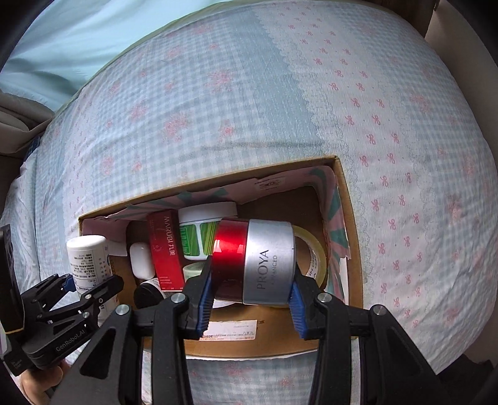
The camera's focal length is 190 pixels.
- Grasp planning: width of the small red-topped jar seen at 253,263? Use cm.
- The real-world width of the small red-topped jar seen at 253,263 is close to 4.3 cm.
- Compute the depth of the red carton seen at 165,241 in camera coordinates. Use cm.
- The red carton seen at 165,241 sits 21.9 cm from the camera.
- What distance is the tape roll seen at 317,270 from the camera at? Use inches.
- Seen from the camera, the tape roll seen at 317,270 lies at a depth of 7.5 in.
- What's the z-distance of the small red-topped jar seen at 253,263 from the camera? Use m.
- Along the camera's viewing axis, the small red-topped jar seen at 253,263 is 0.093 m out.
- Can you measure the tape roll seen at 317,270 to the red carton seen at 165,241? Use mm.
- The vector from the tape roll seen at 317,270 to the red carton seen at 165,241 has a length of 182 mm.
